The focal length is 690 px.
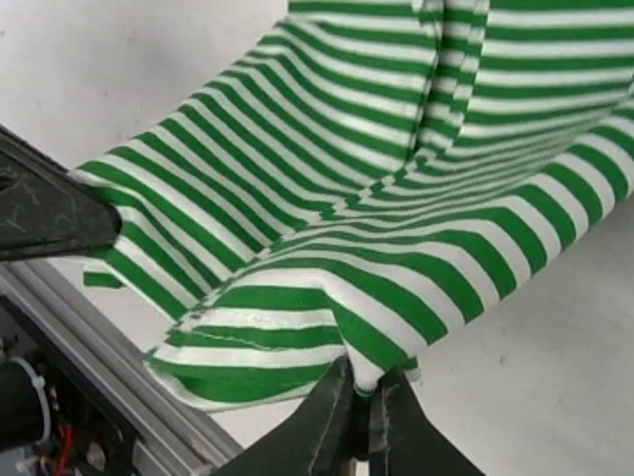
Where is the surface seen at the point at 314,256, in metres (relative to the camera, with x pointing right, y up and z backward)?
(0.000, -0.005, -0.166)

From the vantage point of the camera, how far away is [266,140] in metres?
0.257

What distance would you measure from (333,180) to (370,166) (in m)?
0.015

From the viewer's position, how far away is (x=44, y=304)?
0.532 m

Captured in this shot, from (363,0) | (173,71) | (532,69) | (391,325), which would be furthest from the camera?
(173,71)

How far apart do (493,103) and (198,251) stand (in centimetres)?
10.8

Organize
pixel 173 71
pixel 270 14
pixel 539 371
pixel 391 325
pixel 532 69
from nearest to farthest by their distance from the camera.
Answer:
pixel 391 325 < pixel 532 69 < pixel 539 371 < pixel 270 14 < pixel 173 71

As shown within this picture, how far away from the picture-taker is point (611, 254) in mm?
218

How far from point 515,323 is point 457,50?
9.9 cm

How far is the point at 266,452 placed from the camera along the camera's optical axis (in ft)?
0.300

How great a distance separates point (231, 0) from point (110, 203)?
144mm

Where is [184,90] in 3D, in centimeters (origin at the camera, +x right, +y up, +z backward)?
(-6.7, 7.5, -37.3)

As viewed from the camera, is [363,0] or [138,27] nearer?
[363,0]

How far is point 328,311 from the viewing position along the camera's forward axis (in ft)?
0.510

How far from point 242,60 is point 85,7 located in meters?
0.202

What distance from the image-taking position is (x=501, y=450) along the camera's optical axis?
0.256m

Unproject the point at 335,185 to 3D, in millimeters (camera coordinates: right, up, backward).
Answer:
(7, 18, -252)

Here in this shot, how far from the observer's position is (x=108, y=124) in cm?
43.1

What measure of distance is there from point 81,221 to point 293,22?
117mm

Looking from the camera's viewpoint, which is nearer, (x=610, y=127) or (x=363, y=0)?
(x=610, y=127)

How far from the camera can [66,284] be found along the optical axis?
1.644 feet

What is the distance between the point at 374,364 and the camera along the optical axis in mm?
130

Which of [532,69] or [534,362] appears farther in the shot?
[534,362]
